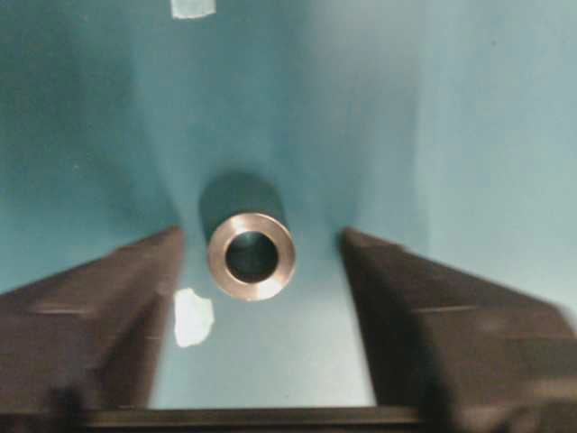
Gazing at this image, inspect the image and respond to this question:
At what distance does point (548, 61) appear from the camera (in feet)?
0.52

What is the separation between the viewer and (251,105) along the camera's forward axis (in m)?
0.16

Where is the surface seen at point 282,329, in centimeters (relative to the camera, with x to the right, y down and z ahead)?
(0.2, 3.4, 16.8)

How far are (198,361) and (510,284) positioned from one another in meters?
0.10

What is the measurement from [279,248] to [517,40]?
87 mm

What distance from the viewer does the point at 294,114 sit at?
0.515 feet

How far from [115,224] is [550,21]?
0.13m

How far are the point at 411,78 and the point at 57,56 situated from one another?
9.5cm

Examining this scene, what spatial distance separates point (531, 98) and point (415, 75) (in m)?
0.03

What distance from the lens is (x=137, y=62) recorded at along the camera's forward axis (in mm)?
152

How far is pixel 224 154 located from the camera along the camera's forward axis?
0.16m

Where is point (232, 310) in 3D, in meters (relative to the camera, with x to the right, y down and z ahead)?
(-0.013, 0.028, 0.166)

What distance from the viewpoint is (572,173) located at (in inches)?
6.48

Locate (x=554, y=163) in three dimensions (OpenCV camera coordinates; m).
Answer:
(0.079, -0.014, 0.164)

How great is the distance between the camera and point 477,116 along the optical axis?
16.0cm

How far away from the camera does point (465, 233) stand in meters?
0.17

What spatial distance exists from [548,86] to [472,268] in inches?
2.19

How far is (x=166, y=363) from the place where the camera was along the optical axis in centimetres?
16.8
